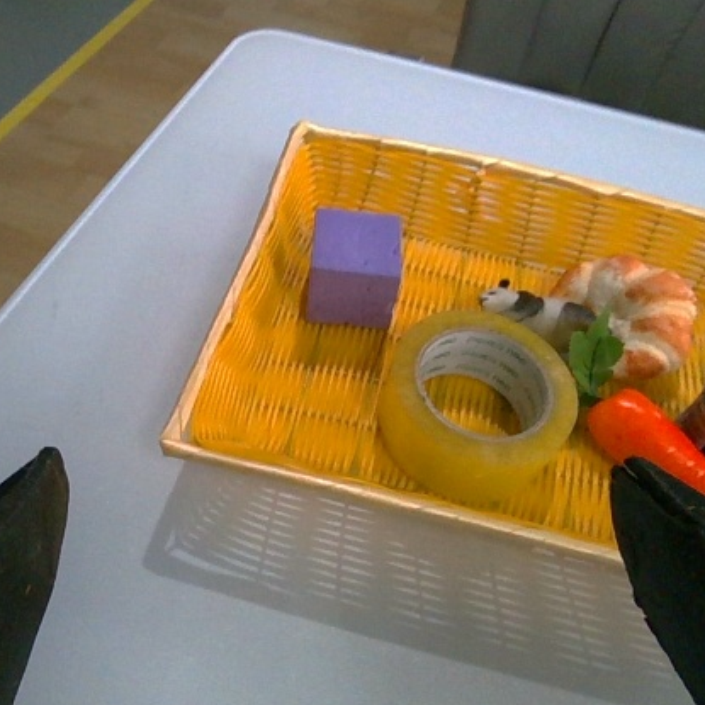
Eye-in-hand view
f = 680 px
Q: If this photo were rotated 90 degrees clockwise, would the tape end up nearer the top or bottom?
1. top
2. bottom
A: 2.
Q: If someone looks at this photo as it is, which side, right or left, should they search for the tape?
1. right
2. left
A: 1.
